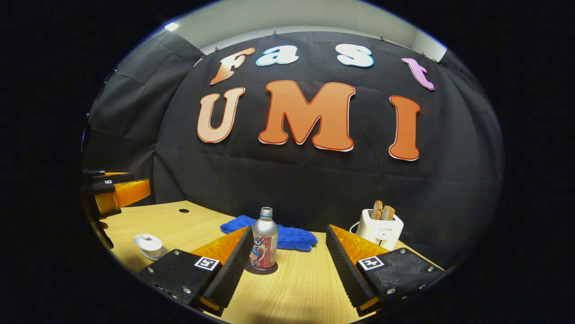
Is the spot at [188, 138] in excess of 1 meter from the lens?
nope
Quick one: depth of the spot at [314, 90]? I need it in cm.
51.4 centimeters
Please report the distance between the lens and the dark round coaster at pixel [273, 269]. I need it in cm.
26.8 centimeters
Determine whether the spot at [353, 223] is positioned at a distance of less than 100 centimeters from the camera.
yep
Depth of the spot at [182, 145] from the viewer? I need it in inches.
26.6 inches
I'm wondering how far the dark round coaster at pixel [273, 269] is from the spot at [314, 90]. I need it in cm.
70.6 centimeters
